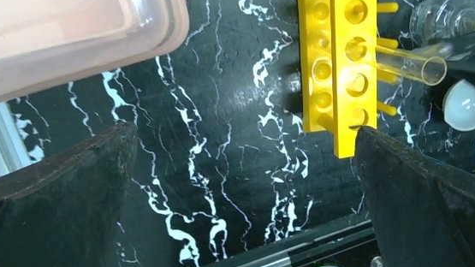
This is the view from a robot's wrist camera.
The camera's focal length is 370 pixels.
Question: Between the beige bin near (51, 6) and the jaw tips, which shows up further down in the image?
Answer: The jaw tips.

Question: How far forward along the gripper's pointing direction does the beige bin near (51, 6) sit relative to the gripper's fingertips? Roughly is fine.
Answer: About 0.18 m.

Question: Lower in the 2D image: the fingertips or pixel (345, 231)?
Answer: Pixel (345, 231).

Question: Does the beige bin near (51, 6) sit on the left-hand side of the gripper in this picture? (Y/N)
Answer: Y.

